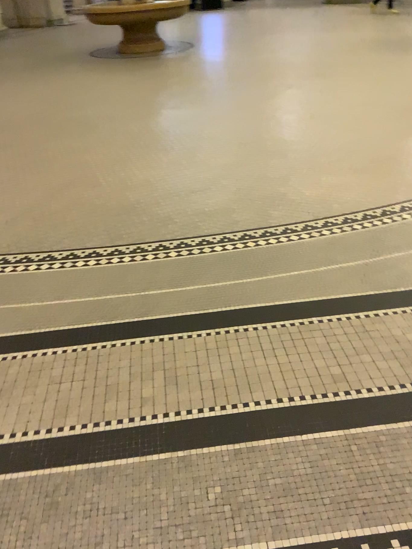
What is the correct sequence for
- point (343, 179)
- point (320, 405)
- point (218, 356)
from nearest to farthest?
point (320, 405) < point (218, 356) < point (343, 179)

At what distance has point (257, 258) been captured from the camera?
251cm

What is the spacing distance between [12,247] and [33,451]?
1.52 meters

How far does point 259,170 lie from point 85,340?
204 cm

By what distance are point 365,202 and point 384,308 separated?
3.63 ft

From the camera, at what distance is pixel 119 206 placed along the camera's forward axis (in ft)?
10.3

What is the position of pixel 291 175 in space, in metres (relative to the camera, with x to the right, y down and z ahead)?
(0.61, -0.71, 3.41)

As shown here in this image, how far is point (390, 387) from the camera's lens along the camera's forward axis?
1.70 m

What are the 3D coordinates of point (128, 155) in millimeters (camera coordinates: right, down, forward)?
(-649, -999, 3996)

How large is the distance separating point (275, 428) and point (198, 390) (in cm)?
32

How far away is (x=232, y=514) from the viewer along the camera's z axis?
1.34 metres

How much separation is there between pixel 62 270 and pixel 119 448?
48.4 inches

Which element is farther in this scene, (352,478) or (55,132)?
(55,132)

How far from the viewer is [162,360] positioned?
1.89 metres

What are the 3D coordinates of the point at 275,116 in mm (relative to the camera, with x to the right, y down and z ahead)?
(675, -1539, 4669)

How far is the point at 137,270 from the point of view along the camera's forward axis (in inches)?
97.7

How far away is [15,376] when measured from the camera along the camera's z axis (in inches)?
73.2

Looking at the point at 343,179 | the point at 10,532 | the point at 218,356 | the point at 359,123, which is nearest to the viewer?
the point at 10,532

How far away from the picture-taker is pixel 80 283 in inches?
94.5

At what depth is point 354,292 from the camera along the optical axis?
2199 millimetres

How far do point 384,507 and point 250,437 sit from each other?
433 millimetres

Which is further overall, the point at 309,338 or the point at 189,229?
the point at 189,229
